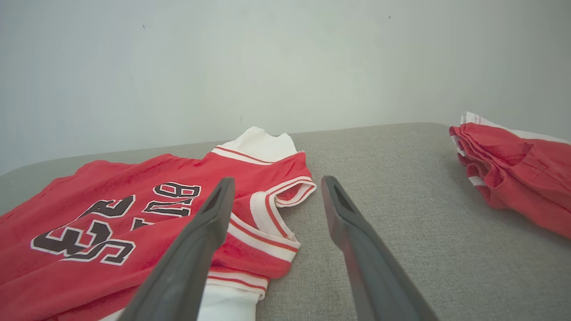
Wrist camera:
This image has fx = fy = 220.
[request] Which object, point (440, 151) or the collar near (268, 214), has more distance to the camera?
1: point (440, 151)
2: the collar near (268, 214)
[reply] 1
[request] Which object, point (283, 294) or point (416, 93), has more distance to the camera?
1: point (416, 93)
2: point (283, 294)
[reply] 1
[request] Which object, point (116, 32) or point (341, 272), has more distance to the camera?
1: point (341, 272)
2: point (116, 32)
[reply] 2
[request] Which object, point (462, 37) or point (53, 142), has more distance to the camera?
1: point (53, 142)
2: point (462, 37)
[reply] 1
[request] Estimate the true distance between point (283, 294) and the collar near (268, 214).
1: 4.1 cm
2: 6.6 cm
3: 2.6 cm
[reply] 2
[request] how far point (462, 37) from point (116, 32)
1: 85.0 cm
2: 161.6 cm
[reply] 1
